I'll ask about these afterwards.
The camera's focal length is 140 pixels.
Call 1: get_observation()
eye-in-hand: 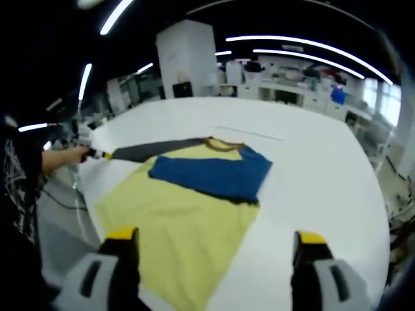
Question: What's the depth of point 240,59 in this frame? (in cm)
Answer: 392.7 cm

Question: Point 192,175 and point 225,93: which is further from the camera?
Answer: point 225,93

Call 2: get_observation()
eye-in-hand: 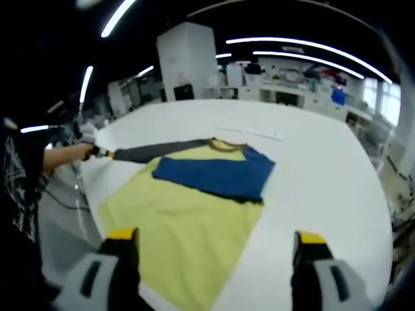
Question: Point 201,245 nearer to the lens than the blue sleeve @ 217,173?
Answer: yep

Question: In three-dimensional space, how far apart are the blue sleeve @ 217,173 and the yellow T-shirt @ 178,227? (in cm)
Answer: 16.0 cm

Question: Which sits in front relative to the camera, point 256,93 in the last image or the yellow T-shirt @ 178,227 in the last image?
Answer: the yellow T-shirt @ 178,227 in the last image

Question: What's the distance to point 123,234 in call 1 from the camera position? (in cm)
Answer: 7.8 cm

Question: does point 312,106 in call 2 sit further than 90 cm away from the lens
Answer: yep

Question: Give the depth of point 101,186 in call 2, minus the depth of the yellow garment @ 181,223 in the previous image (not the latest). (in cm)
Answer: 12.1 cm

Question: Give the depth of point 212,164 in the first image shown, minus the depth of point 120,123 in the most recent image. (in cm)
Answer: -71.2 cm

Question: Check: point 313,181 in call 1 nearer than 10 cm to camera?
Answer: nope

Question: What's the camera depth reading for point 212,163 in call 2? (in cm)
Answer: 36.9 cm

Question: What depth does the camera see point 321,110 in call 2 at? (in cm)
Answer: 152.2 cm

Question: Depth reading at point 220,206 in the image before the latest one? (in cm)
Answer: 26.1 cm

